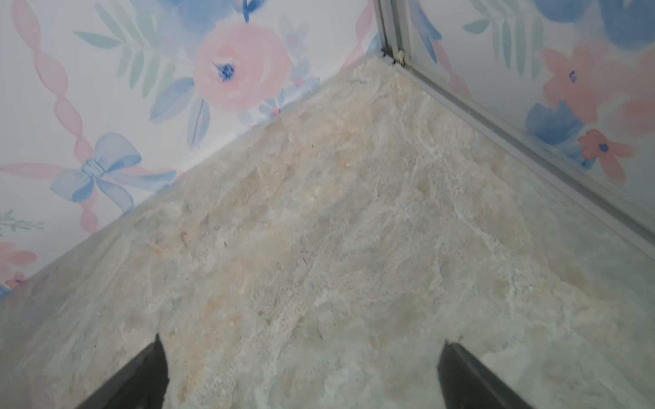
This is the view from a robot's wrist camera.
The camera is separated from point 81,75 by 34.7 centimeters.
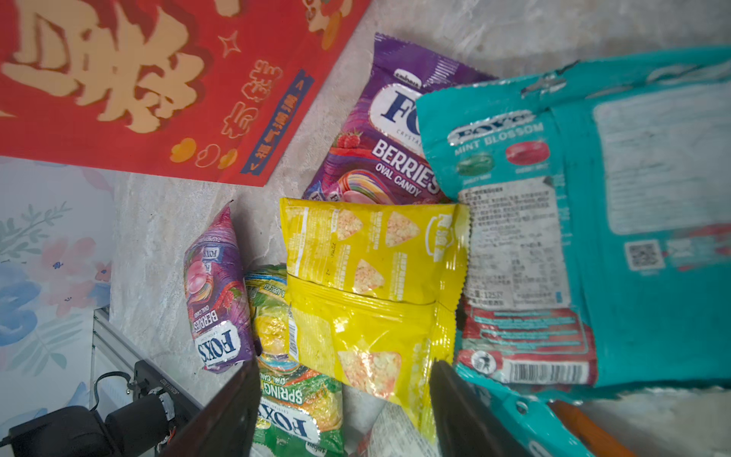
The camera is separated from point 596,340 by 11.9 centimeters.
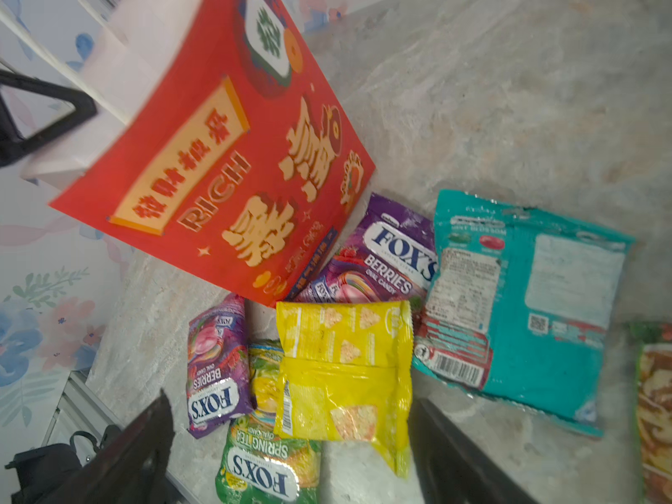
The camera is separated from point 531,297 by 24.6 centimeters.
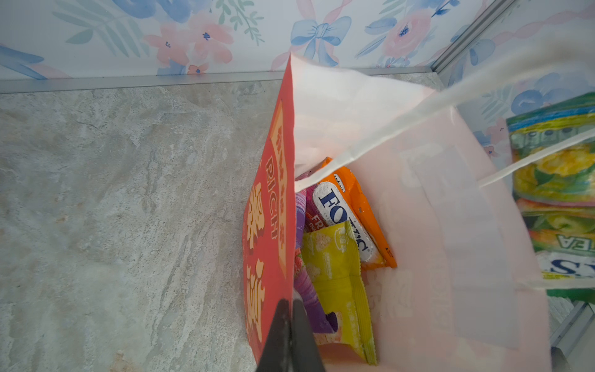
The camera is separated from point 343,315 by 21.2 centimeters.
